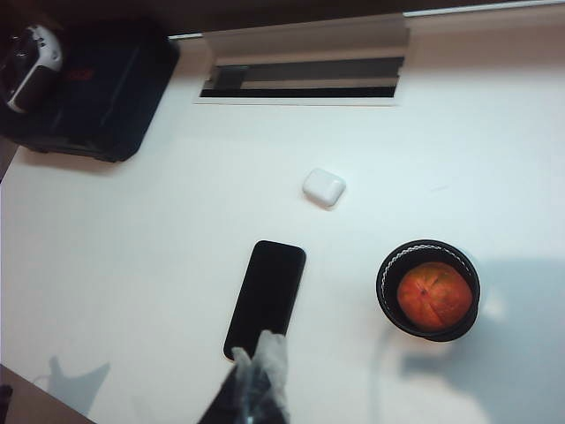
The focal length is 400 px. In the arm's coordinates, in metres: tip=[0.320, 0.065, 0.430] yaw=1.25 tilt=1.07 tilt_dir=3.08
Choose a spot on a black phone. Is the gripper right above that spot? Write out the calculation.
Black phone: at (269, 287)
Spot straight below the gripper: (443, 405)
Offset right in the picture ≈ -0.199 m
Offset up in the picture ≈ 0.138 m
Picture right, in the arm's axes = (cos(yaw), sin(yaw)) = (cos(1.25), sin(1.25)) = (0.315, 0.949)
Picture up, in the arm's axes = (-sin(yaw), cos(yaw)) = (-0.949, 0.315)
Move = offset right × picture right + offset up × picture up = -0.199 × (0.315, 0.949) + 0.138 × (-0.949, 0.315) = (-0.194, -0.145) m
New position = tip + move = (0.320, 0.065) + (-0.194, -0.145) = (0.126, -0.080) m
Distance to move = √((-0.194)² + (-0.145)²) = 0.242 m
Lined up (within 0.02 m)? 0.242 ≥ 0.02, so no
